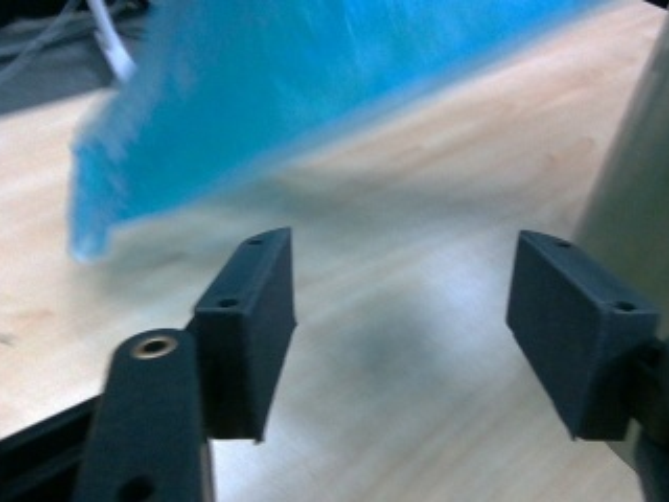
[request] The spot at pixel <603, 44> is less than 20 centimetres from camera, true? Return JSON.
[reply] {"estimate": false}
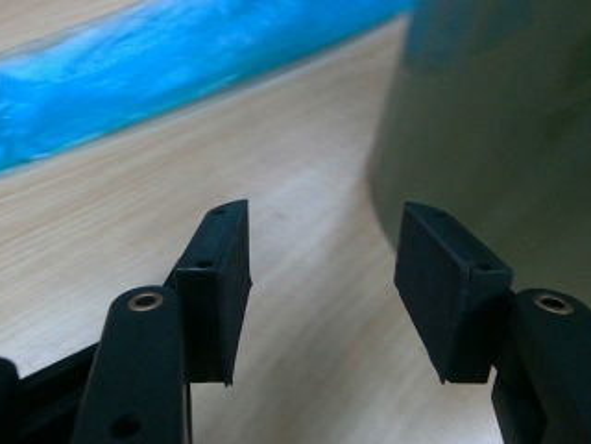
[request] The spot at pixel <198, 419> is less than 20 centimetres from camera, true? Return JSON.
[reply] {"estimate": true}
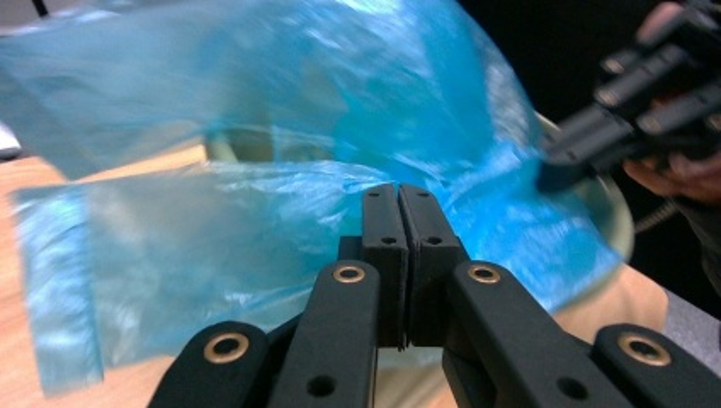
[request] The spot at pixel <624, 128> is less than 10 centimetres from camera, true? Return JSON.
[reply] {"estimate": false}
